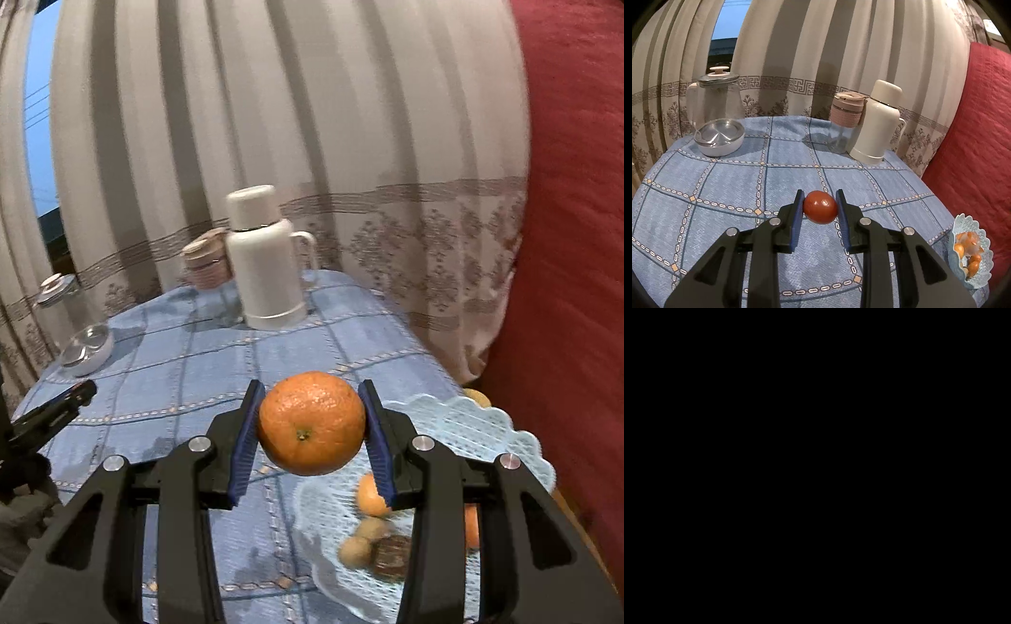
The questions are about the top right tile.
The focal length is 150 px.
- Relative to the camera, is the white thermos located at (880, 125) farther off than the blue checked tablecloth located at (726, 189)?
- yes
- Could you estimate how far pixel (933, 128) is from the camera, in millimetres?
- around 733 millimetres
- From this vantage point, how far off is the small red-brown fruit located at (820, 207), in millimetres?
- around 107 millimetres
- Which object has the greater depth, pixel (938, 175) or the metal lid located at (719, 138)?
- pixel (938, 175)
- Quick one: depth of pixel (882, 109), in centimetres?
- around 35.1 centimetres
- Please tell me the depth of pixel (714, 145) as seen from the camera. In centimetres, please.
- around 28.2 centimetres
